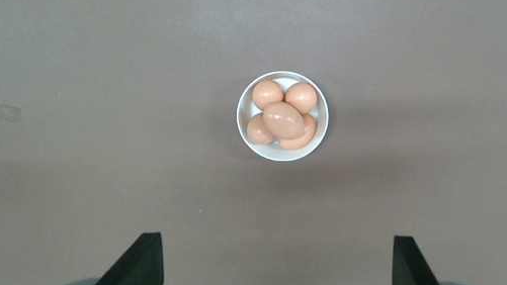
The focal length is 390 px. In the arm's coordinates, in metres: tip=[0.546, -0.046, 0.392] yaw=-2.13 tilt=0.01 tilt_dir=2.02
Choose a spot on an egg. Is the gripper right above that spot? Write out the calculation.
Egg: at (282, 119)
Going straight down, the gripper lands at: (296, 118)
Error right in the picture: about -0.017 m
Error up in the picture: about -0.001 m
Picture right, in the arm's axes = (cos(yaw), sin(yaw)) = (cos(-2.13), sin(-2.13)) = (-0.531, -0.848)
Picture up, in the arm's axes = (-sin(yaw), cos(yaw)) = (0.848, -0.531)
Move = error right * picture right + error up * picture up = -0.017 * (-0.531, -0.848) + (-0.001) * (0.848, -0.531) = (0.008, 0.015) m
Goal = tip + move = (0.546, -0.046) + (0.008, 0.015) = (0.554, -0.031) m
Length of the move = sqrt(0.008^2 + 0.015^2) = 0.017 m
Lined up (within 0.02 m)? 0.017 < 0.02, so yes
